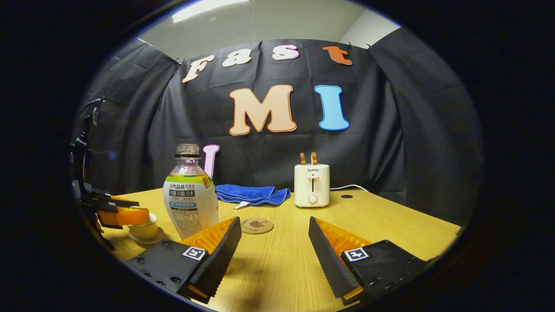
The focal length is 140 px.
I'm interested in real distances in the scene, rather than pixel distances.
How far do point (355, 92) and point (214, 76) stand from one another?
966 millimetres

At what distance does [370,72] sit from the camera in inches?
22.99

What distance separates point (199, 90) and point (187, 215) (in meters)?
1.07

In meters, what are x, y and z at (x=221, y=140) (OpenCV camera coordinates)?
(-0.342, -0.131, 0.775)

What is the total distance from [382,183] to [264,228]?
693 mm

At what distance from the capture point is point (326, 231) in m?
0.11

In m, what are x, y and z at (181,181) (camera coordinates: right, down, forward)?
(-0.093, 0.024, 0.109)

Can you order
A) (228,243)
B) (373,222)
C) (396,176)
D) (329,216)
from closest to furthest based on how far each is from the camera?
(228,243)
(373,222)
(329,216)
(396,176)

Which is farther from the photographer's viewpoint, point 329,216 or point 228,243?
point 329,216

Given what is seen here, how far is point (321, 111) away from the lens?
68.7 centimetres

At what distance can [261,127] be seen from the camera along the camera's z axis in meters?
0.74

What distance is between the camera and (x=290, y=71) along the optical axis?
71.4 centimetres

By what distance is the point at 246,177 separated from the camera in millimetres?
770

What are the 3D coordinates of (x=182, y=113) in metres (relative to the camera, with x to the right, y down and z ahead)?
(-0.726, -0.396, 0.809)

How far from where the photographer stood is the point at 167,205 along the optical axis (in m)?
0.10

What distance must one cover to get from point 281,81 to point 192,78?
782 millimetres

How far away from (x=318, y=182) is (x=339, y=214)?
0.14 metres

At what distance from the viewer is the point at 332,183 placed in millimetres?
687

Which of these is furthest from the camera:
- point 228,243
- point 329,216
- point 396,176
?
point 396,176

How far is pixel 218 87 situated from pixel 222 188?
2.438 feet

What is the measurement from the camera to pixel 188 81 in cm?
81.2

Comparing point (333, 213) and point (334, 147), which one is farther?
point (334, 147)

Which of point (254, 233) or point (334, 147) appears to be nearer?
point (254, 233)
